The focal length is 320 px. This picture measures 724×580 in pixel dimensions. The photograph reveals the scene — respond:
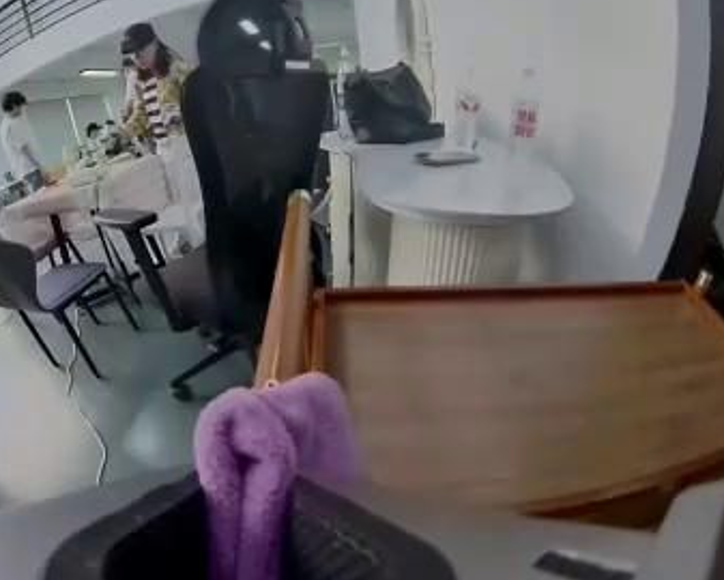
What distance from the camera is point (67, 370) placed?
101.6 cm

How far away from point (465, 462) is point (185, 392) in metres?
1.023

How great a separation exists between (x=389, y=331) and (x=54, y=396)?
1.415 meters

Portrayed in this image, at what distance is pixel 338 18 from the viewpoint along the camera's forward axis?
3610 millimetres

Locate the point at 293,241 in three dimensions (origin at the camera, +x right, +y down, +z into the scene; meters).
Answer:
(-0.062, -0.046, 0.301)

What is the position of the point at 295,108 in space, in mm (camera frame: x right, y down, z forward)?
(-130, -426, 704)

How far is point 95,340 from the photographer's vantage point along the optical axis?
1204mm

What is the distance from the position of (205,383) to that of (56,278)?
82.3 centimetres

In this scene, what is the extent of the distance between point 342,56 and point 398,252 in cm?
444.2

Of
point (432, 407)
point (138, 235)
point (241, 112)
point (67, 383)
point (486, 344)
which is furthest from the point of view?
point (67, 383)

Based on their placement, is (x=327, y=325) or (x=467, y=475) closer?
(x=467, y=475)

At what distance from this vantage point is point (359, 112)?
975 mm

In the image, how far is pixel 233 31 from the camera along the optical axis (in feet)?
1.590

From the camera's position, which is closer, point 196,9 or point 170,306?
point 170,306

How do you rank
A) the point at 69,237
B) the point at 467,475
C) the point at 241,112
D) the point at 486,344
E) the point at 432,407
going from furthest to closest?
the point at 69,237, the point at 241,112, the point at 486,344, the point at 432,407, the point at 467,475

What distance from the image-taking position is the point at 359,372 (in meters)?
0.347

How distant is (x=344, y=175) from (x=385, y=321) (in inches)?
37.49

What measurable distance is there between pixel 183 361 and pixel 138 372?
0.666 feet

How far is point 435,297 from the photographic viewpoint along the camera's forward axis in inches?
17.99

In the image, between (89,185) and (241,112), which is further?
(89,185)

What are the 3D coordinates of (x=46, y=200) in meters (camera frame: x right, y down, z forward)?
(-1.387, -0.458, 0.989)

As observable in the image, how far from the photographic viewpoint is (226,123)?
0.534 m

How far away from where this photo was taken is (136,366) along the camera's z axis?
1.101 m
